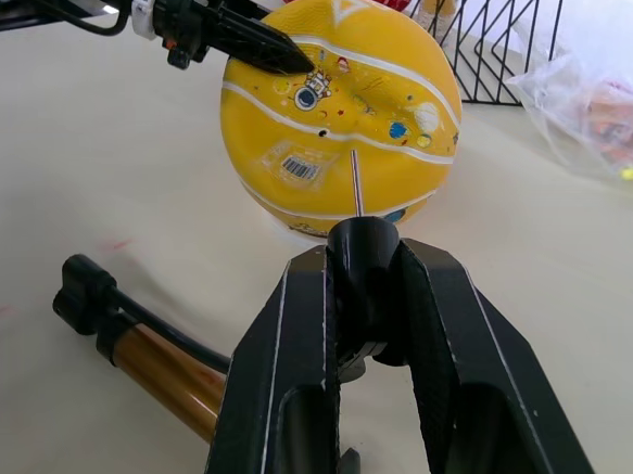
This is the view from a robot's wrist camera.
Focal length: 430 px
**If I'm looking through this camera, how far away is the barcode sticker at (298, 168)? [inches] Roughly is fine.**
11 in.

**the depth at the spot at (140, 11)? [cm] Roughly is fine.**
26 cm.

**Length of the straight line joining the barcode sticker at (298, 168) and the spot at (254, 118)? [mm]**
45 mm.

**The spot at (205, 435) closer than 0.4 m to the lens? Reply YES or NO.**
YES.

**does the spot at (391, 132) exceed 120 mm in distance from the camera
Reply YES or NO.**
YES.

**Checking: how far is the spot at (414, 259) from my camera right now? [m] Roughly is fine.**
0.08 m.

